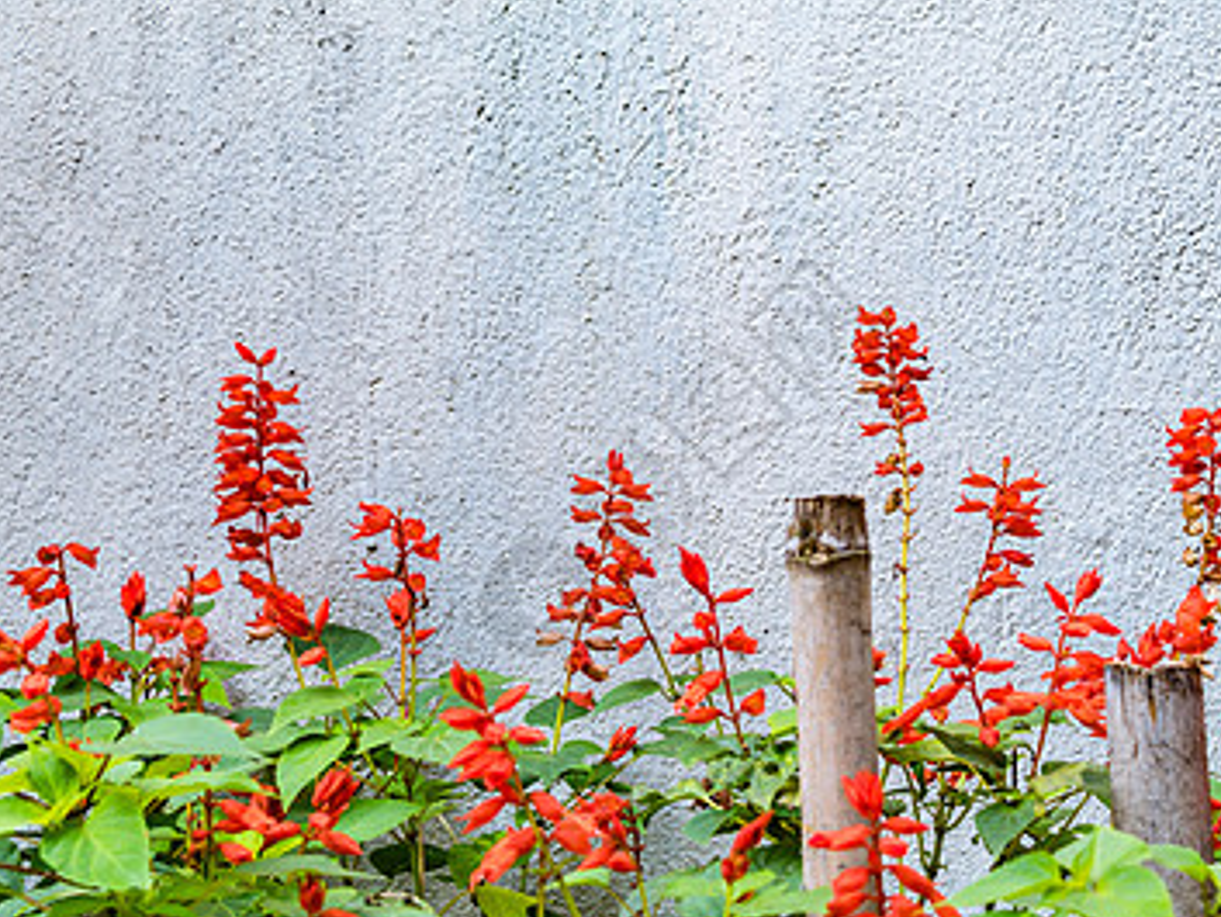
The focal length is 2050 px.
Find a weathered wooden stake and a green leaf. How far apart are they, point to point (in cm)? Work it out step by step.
Weathered wooden stake: at (1160, 773), depth: about 98.3 cm
Green leaf: at (181, 738), depth: about 97.9 cm
Gap across the image: about 46.8 cm
Depth gap = 98.3 - 97.9 = 0.4 cm
Distance = sqrt(gap across the image^2 + depth gap^2) = sqrt(46.8^2 + 0.4^2) = 46.8 cm
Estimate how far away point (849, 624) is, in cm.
102.2
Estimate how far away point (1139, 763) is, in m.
0.988
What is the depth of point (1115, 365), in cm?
145.2
